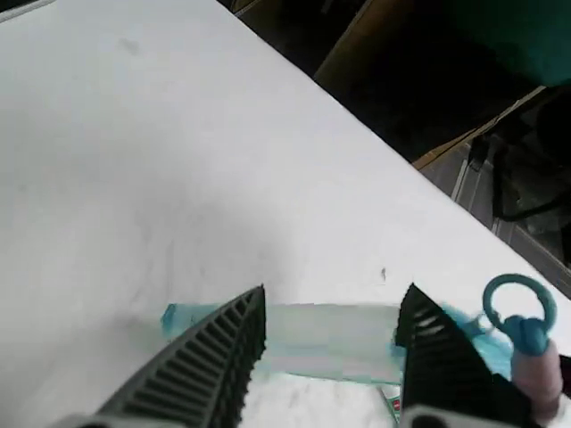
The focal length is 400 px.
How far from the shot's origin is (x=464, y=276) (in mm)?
466

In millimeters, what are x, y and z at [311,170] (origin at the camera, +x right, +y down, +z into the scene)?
(30, -50, 445)

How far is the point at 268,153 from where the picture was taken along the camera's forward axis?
432mm

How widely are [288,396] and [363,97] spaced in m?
1.124

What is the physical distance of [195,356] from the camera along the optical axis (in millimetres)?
96

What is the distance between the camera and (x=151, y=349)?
1.024 ft

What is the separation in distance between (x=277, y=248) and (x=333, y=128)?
0.182 m

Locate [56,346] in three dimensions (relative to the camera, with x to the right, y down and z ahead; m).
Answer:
(-0.164, 0.093, 0.290)

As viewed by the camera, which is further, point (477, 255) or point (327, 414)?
point (477, 255)

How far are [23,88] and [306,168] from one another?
0.909ft

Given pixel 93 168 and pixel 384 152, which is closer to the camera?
pixel 93 168

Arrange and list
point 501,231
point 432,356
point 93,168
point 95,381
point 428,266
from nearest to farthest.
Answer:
point 432,356
point 95,381
point 93,168
point 428,266
point 501,231

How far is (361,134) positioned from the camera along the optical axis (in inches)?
19.78

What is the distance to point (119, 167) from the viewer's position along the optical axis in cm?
36.2

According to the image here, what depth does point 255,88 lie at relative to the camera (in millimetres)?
468

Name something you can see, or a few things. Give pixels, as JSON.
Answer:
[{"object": "pouch", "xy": [326, 341]}]

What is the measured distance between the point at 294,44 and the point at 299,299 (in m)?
1.552

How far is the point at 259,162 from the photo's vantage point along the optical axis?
1.385 feet
